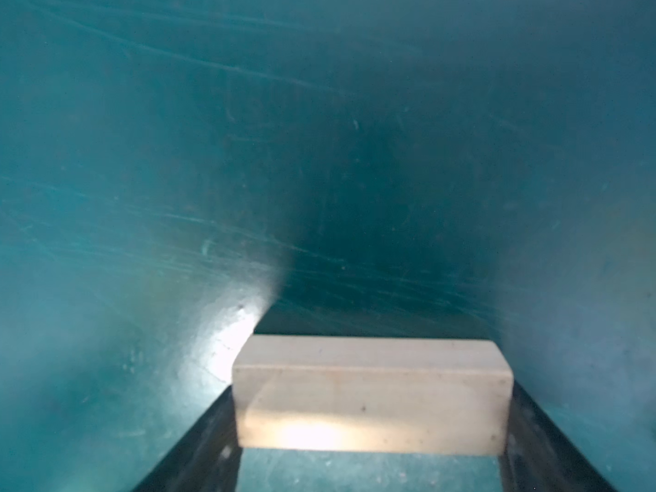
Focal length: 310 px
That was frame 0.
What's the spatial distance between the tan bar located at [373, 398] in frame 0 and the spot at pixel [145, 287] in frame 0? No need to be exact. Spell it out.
Seven centimetres
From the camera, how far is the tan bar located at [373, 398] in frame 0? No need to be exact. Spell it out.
Eight centimetres
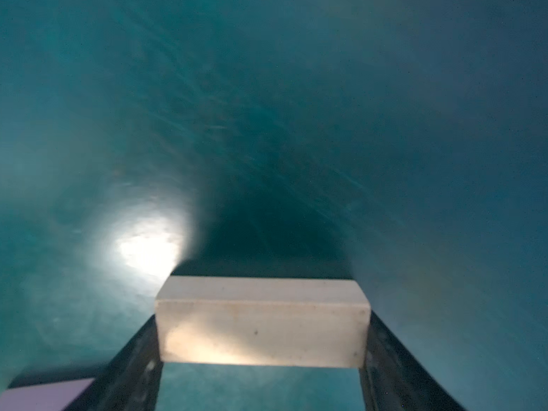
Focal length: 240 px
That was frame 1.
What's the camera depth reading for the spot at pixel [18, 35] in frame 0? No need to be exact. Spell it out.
Nine centimetres
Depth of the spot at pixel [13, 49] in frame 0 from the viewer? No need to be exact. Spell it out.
Nine centimetres
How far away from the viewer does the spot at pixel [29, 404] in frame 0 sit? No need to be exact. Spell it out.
Twelve centimetres
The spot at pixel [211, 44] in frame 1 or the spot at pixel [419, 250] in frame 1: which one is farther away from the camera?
The spot at pixel [419, 250] in frame 1
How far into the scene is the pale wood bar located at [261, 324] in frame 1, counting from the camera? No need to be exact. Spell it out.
Eight centimetres
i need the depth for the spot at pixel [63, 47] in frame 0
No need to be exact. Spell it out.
Eight centimetres
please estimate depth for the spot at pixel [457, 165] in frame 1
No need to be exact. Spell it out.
Nine centimetres
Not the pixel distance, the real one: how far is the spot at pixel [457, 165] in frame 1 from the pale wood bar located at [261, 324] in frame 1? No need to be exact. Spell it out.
Eight centimetres
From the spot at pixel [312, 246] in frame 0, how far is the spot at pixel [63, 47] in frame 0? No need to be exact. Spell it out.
Eight centimetres
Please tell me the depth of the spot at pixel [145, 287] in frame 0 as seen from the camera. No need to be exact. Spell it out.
Ten centimetres
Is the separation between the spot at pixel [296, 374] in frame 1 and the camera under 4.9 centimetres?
Nope
